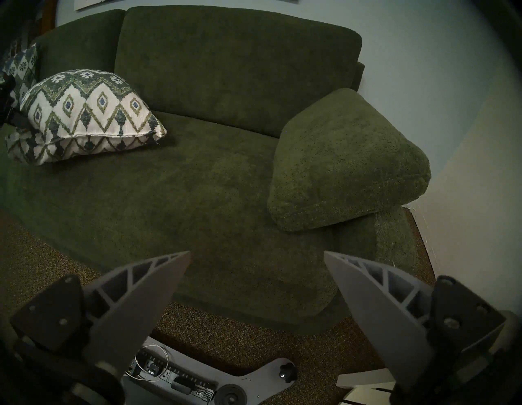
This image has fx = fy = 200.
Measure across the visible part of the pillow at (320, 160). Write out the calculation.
Physical size ≈ 25.0 cm
Opposite edges: (272, 175), (404, 137)
Size in the image = √((404 − 272)² + (175 − 137)²) = 137 px
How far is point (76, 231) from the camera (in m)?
0.427
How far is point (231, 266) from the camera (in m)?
0.392
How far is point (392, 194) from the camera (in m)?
0.299
